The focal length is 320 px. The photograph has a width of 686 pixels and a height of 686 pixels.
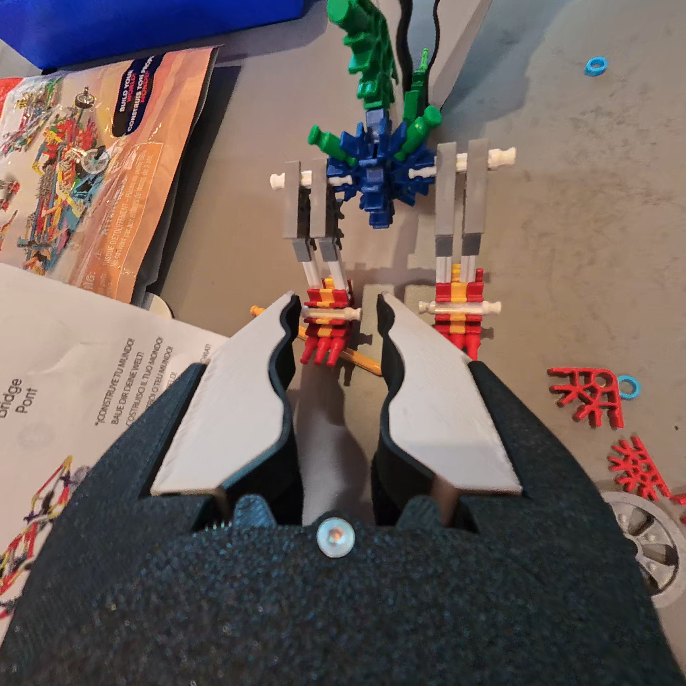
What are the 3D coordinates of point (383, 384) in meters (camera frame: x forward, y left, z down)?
(0.163, -0.021, 0.020)

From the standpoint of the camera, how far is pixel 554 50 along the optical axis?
17.7 cm

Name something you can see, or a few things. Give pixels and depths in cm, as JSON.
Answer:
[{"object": "printed plastic bag", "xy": [81, 153], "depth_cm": 24.1}, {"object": "instruction booklet", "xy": [40, 382], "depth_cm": 7.1}, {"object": "grey wheel", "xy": [650, 545], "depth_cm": 12.6}, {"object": "small construction-toy model", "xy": [378, 178], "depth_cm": 10.3}]

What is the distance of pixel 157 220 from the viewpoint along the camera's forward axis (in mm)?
197

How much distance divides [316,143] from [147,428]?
0.093 metres

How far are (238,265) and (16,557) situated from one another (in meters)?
0.160

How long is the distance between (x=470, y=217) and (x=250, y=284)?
13.2 cm

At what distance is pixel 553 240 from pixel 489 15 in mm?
157

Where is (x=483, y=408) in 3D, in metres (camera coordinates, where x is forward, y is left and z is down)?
(0.079, -0.034, 0.016)

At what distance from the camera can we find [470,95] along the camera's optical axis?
0.184 meters

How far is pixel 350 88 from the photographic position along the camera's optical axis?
0.675 ft

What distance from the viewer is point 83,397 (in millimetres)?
75

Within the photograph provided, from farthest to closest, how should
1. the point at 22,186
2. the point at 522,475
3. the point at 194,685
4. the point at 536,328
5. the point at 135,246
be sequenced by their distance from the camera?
the point at 22,186
the point at 135,246
the point at 536,328
the point at 522,475
the point at 194,685

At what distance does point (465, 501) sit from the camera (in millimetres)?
62

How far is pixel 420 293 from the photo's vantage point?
168 mm

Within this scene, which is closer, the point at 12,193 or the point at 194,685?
the point at 194,685

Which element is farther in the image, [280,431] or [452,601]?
[280,431]

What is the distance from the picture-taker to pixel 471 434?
0.241 ft
